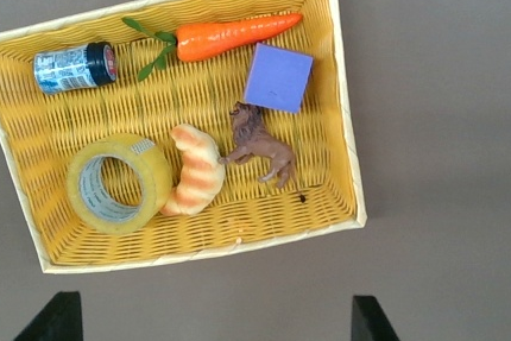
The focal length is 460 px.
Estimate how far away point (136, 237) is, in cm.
57.2
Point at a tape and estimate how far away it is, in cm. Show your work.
Location: (118, 219)
Edge pixels: (76, 212), (162, 154)
Size in the image = sqrt((162 - 76)^2 + (212 - 154)^2) = 104 px
Real size: about 11.8 cm
Distance = focal length * real size / size in the image = 460 * 11.8 / 104 = 52.2 cm
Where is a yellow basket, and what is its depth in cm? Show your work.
Location: (43, 130)
Edge pixels: (9, 165), (345, 92)
Size in the image = sqrt((345 - 9)^2 + (165 - 92)^2) = 344 px
Real size: about 37.9 cm
Distance = focal length * real size / size in the image = 460 * 37.9 / 344 = 50.7 cm
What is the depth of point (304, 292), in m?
0.606
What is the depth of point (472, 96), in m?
0.544
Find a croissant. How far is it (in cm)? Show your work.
Location: (202, 177)
Edge pixels: (190, 214), (200, 131)
Size in the image = sqrt((200 - 190)^2 + (214 - 131)^2) = 84 px
Real size: about 10.1 cm
Distance = focal length * real size / size in the image = 460 * 10.1 / 84 = 55.3 cm
